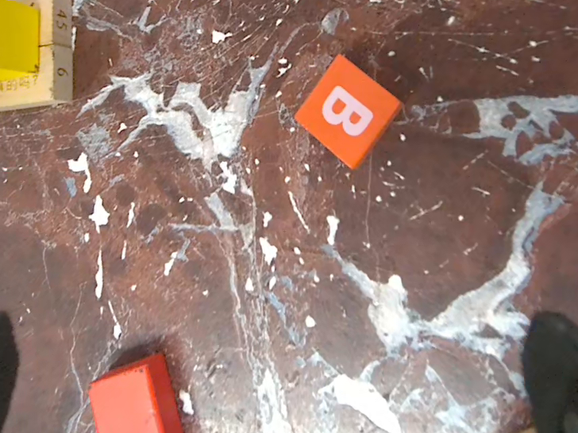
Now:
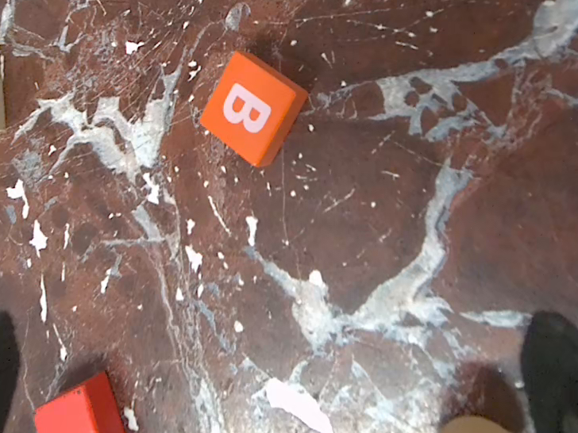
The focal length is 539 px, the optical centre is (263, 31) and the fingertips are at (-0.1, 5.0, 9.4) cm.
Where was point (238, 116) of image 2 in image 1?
[337, 117]
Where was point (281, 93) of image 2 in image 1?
[385, 100]
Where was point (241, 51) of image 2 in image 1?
[340, 55]
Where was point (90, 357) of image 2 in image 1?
[147, 337]
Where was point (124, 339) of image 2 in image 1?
[185, 322]
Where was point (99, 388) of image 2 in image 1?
[156, 368]
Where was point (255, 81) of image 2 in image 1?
[358, 85]
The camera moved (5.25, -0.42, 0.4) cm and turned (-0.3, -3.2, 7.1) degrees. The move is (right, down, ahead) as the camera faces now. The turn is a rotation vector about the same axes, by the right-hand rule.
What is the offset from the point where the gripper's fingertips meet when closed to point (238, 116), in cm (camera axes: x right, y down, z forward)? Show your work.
Match in image 1: (337, 117)
Lens distortion: small
Without the rotation = (337, 117) rotated by (0.3, 3.2, -7.1) degrees = (378, 103)
Parallax in x = 378 - 238 = 140 px
Pixels from centre = 378 - 263 = 115 px
Depth = (focal length * move right - pixels from centre * move ahead) / parallax = (539 * 5.25 - 115 * 0.4) / 140 = (2829.75 - 46) / 140 = 2783.75 / 140 = 19.9 cm
Right of the camera ~ -0.9 cm
Down from the camera ~ 2.9 cm
Offset = (right, down, depth) - fingertips = (-0.9, 2.9, 19.9) - (-0.1, 5.0, 9.4) = (-0.8, -2.1, 10.5) cm
Would the fingertips close on that exact spot? no
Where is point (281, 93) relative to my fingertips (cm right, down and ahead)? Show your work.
Match in image 1: (385, 100)
Lens distortion: small
Without the rotation = (385, 100) rotated by (0.3, 3.2, -7.1) degrees = (425, 80)
Parallax in x = 425 - 281 = 144 px
Pixels from centre = 425 - 263 = 162 px
Depth = (focal length * move right - pixels from centre * move ahead) / parallax = (539 * 5.25 - 162 * 0.4) / 144 = (2829.75 - 64.8) / 144 = 2764.95 / 144 = 19.2 cm
Right of the camera = (x - centre x) * depth / focal length = (281 - 263) * 19.2 / 539 = 0.6 cm
Down from the camera = (y - centre y) * depth / focal length = (93 - 31) * 19.2 / 539 = 2.2 cm
Offset = (right, down, depth) - fingertips = (0.6, 2.2, 19.2) - (-0.1, 5.0, 9.4) = (0.7, -2.8, 9.8) cm
Would the fingertips close on that exact spot? no
